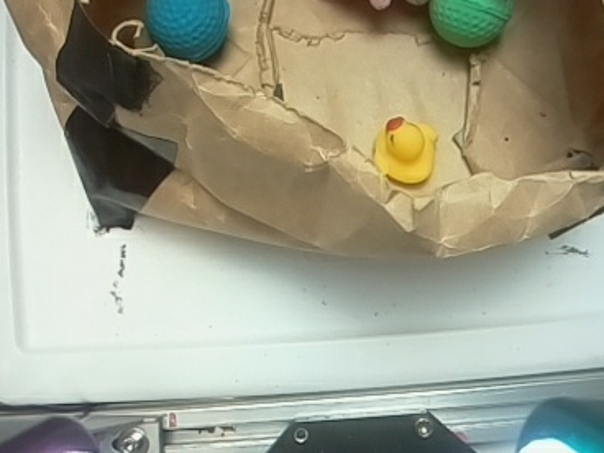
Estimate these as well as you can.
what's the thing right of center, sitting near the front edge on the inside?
a yellow toy duck
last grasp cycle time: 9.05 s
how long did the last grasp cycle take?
9.05 s
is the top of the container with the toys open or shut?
It's open at the top.
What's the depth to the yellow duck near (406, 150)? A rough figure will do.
27 centimetres, roughly.
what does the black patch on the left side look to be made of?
black tape
